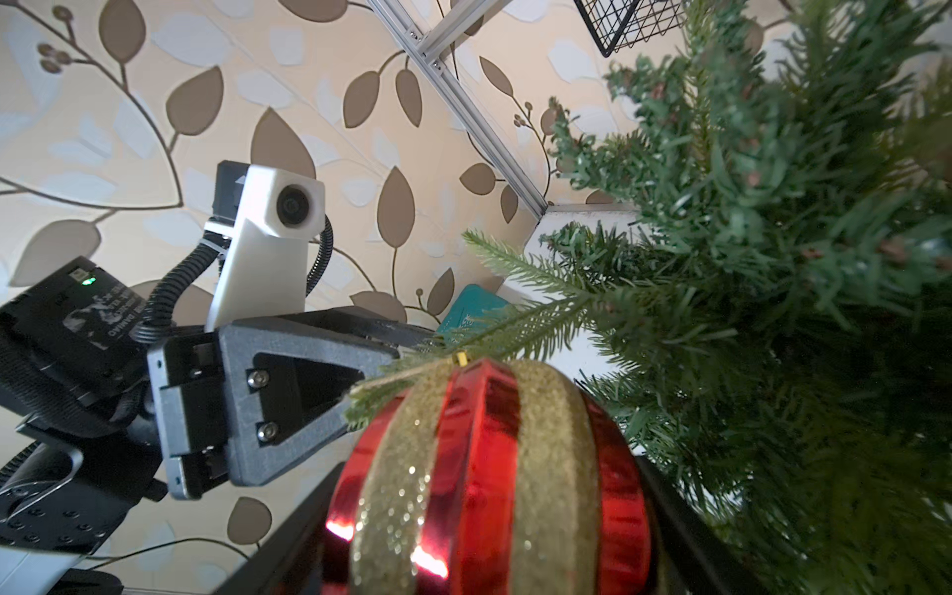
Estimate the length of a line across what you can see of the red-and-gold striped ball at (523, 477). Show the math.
Physical size ≈ 6.2 cm
Opposite edges: (340, 477), (638, 477)
Size in the image = 638 - 340 = 298 px
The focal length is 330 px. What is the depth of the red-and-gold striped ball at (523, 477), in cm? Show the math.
Depth = focal length · physical size / size in the image = 330 · 6.2 / 298 = 6.9 cm
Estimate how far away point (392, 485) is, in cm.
6.6
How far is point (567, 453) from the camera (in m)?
0.068
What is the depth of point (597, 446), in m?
0.073
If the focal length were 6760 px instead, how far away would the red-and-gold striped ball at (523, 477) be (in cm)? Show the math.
Depth = focal length · physical size / size in the image = 6760 · 6.2 / 298 = 140.6 cm
